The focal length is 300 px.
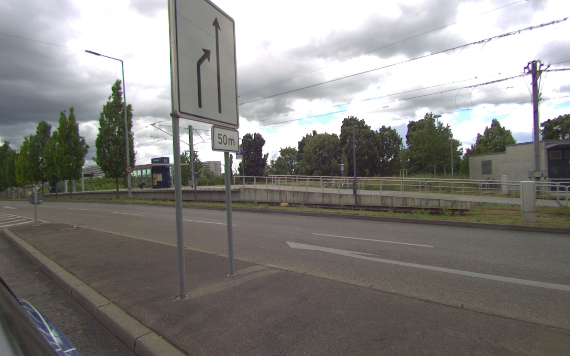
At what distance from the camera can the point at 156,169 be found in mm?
35139

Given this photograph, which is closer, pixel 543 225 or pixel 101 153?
pixel 543 225

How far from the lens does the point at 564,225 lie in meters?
7.61

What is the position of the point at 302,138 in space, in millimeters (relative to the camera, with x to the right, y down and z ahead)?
(3806, -6430, 51378)

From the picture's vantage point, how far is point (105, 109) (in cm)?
2617

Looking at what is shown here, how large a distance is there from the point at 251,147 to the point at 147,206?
130 ft

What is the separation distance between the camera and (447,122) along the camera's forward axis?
29828mm

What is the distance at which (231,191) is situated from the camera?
23.9m

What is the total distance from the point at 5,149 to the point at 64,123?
39.4 meters

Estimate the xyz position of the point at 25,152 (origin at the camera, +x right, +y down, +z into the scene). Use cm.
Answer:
(-3623, -339, 4201)

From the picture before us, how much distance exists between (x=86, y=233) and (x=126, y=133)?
67.8ft

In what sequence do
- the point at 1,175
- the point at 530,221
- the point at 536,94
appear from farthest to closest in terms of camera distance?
the point at 1,175, the point at 536,94, the point at 530,221

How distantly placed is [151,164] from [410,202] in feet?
98.9

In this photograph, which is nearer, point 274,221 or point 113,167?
point 274,221

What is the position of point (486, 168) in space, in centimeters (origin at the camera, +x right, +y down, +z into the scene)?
(1993, -81, 2873)

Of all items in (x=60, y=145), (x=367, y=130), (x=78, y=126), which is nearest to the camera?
(x=78, y=126)

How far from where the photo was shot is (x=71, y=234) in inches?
317

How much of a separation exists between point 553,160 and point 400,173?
1926 cm

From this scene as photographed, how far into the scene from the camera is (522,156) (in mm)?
24478

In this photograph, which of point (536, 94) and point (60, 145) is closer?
point (536, 94)

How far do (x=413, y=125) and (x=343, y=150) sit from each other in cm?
1275

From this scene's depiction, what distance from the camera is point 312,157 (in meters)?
43.1

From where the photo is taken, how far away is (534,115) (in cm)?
1900
